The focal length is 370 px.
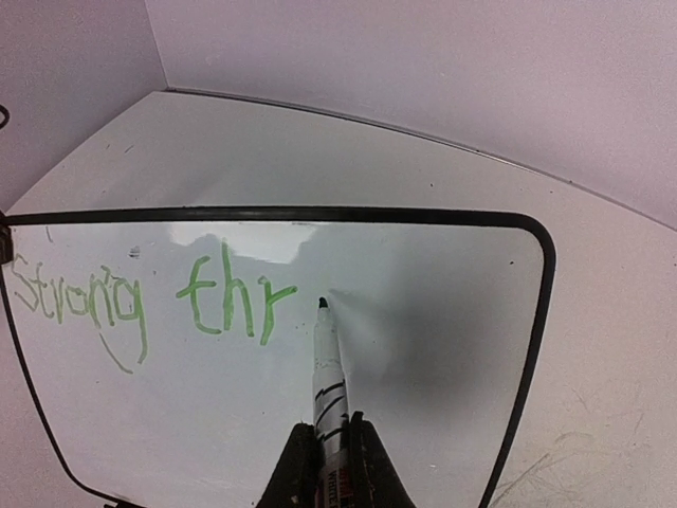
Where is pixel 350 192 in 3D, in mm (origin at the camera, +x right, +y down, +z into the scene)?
(24, -77, 439)

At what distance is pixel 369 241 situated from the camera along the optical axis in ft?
0.462

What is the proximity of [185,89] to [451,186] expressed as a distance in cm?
62.8

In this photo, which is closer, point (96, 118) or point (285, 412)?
point (285, 412)

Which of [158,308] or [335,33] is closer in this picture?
[158,308]

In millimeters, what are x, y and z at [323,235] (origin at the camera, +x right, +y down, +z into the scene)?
(-3, -8, 142)

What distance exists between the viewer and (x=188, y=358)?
160 millimetres

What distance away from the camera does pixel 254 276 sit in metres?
0.148

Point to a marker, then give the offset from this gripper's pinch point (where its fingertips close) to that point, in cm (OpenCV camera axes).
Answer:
(326, 370), offset (-0.4, -1.5, 1.6)

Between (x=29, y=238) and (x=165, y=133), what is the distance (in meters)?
0.477

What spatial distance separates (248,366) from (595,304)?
1.171ft

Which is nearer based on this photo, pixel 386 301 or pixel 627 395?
pixel 386 301

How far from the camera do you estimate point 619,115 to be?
361mm

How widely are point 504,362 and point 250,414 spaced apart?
12.3 cm

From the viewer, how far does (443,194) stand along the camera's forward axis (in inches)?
16.89

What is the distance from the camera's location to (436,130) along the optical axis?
20.99 inches

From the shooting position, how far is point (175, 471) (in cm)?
18.1

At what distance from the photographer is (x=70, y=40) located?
0.481m
